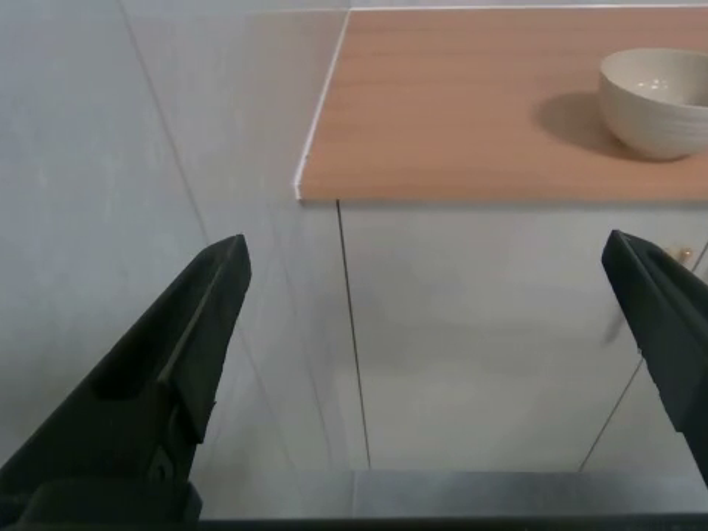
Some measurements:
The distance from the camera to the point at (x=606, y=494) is 94.1 cm.
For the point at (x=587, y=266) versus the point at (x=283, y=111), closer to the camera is the point at (x=283, y=111).
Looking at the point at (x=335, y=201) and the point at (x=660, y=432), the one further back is the point at (x=660, y=432).
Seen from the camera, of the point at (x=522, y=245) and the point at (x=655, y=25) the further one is the point at (x=655, y=25).
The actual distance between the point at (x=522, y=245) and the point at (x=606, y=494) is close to 74.4 cm.
